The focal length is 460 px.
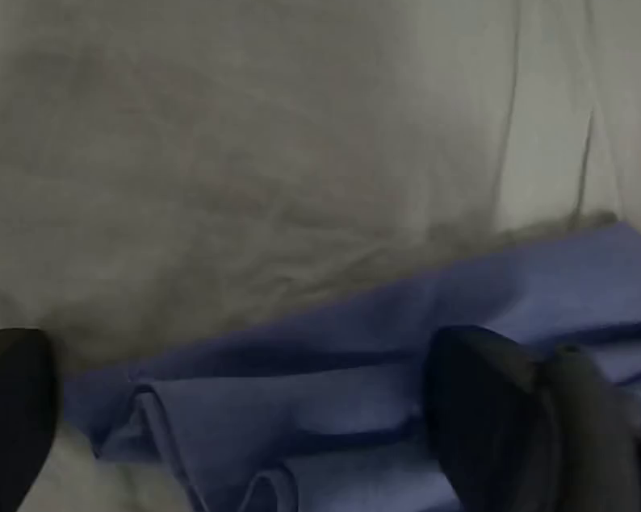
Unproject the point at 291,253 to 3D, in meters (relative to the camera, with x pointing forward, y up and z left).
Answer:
(0.108, 0.001, 0.007)

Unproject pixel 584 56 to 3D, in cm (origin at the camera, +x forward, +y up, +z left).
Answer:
(13.1, 6.0, -9.3)

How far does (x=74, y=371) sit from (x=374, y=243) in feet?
0.26

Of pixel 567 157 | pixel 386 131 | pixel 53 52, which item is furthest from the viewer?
pixel 567 157

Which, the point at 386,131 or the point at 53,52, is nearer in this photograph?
the point at 53,52

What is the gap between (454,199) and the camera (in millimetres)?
120

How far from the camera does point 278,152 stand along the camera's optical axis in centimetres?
10.4

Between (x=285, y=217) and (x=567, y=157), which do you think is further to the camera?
(x=567, y=157)

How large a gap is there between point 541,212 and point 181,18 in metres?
0.12

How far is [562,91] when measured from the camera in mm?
129

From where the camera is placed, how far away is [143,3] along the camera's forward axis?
88mm

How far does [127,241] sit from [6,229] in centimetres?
2.9

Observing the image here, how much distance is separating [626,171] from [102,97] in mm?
168

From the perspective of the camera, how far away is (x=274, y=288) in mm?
109

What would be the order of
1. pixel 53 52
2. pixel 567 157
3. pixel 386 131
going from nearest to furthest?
pixel 53 52
pixel 386 131
pixel 567 157

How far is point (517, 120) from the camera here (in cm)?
12.4

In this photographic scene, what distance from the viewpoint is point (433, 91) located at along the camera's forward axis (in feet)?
0.37

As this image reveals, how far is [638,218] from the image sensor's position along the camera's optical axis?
5.78 inches

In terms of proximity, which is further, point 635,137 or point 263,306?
point 635,137

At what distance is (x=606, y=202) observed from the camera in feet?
0.46

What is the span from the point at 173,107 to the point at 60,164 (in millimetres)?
29

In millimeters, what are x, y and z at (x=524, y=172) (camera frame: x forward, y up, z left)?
(127, 21, -60)

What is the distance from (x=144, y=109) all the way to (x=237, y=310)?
51 mm
